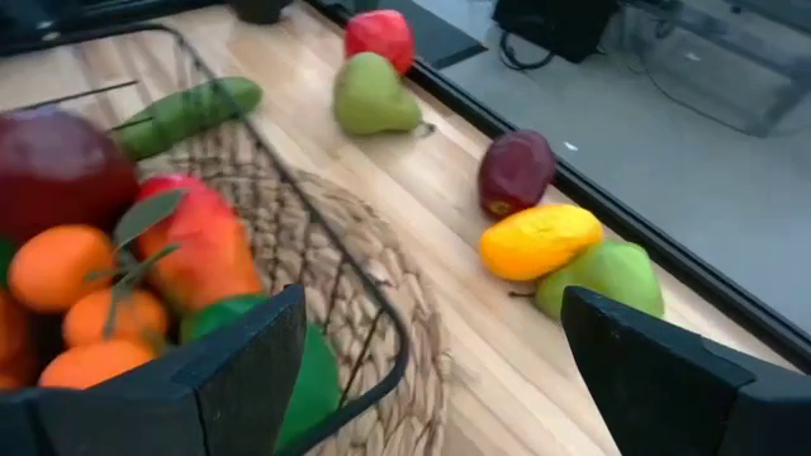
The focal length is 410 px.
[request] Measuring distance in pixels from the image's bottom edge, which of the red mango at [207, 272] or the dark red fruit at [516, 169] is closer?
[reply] the red mango
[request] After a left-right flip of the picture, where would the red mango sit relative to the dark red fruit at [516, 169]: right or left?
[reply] right
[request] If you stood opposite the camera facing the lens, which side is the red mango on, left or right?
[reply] right
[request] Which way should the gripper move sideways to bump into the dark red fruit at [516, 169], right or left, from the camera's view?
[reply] right
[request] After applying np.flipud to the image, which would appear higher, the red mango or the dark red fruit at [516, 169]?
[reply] the red mango
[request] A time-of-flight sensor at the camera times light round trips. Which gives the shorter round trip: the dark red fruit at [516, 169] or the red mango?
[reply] the red mango
